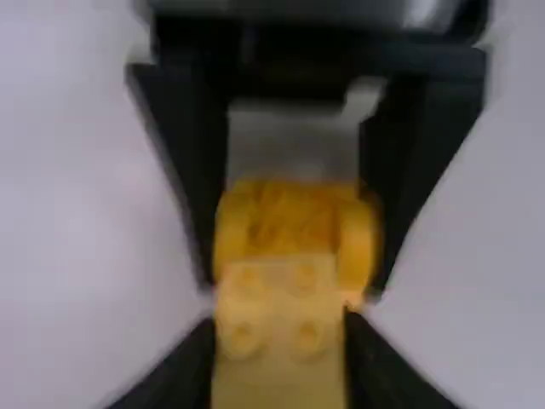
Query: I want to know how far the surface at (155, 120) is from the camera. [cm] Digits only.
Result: 9.2
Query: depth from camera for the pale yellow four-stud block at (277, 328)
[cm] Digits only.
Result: 8.6
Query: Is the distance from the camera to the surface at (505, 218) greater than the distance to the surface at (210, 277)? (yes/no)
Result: Yes.
